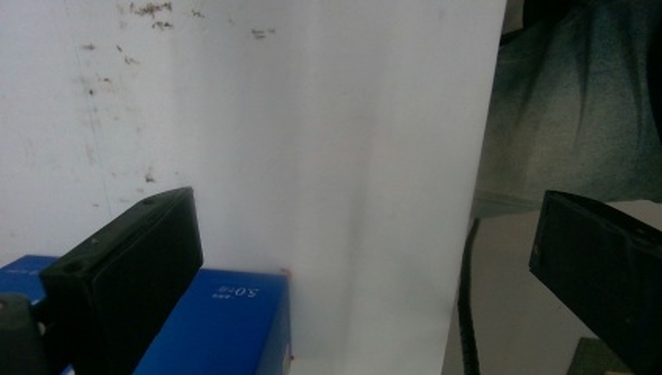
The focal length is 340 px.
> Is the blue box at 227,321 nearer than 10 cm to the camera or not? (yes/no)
no
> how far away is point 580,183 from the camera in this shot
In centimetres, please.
36.3
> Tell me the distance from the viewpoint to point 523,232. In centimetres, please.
100.0
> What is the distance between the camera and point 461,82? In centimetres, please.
23.7
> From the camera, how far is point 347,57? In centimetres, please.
23.6
